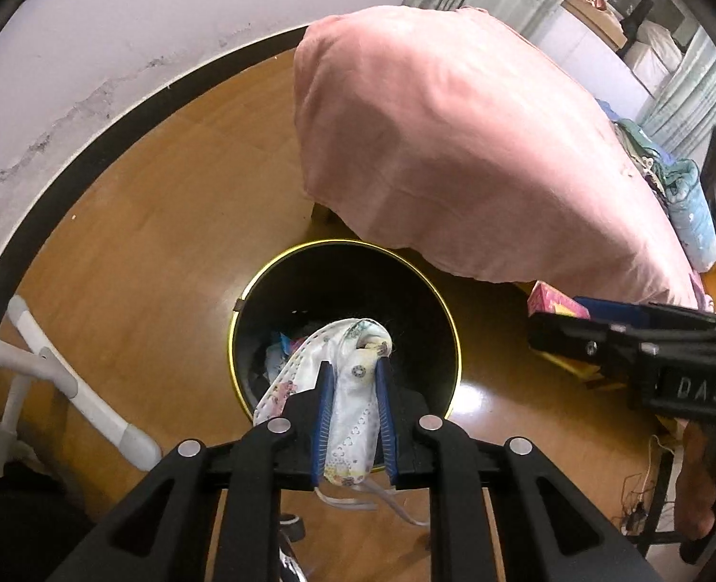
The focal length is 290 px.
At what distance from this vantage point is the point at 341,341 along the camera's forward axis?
134 millimetres

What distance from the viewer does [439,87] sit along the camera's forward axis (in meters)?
0.25

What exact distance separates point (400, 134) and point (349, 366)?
0.26 metres

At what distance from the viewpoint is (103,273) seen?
1.405 ft

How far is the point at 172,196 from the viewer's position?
1.761 ft

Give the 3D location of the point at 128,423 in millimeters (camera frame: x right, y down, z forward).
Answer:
(-385, 221, 342)

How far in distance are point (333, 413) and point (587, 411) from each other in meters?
0.97

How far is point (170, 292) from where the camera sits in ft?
1.53

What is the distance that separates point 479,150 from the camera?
0.26 meters

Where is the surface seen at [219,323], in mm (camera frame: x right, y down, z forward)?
(-245, 57, 476)

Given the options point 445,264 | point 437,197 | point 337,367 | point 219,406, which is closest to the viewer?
point 337,367

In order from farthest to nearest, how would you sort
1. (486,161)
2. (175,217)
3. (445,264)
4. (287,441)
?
(175,217), (445,264), (486,161), (287,441)

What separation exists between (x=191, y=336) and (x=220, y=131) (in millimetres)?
553

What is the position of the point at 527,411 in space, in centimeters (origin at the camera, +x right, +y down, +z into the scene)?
(41.7, 29.2, 58.6)

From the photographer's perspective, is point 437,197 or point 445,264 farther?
point 445,264

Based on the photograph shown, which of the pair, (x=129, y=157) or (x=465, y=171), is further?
(x=129, y=157)

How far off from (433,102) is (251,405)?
1.133ft

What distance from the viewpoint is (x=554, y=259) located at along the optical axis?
1.069 ft

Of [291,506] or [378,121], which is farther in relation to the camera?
[291,506]

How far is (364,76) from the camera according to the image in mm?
264

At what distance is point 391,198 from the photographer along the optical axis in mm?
334

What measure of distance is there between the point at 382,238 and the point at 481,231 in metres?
0.13

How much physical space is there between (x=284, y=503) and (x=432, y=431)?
0.48 metres
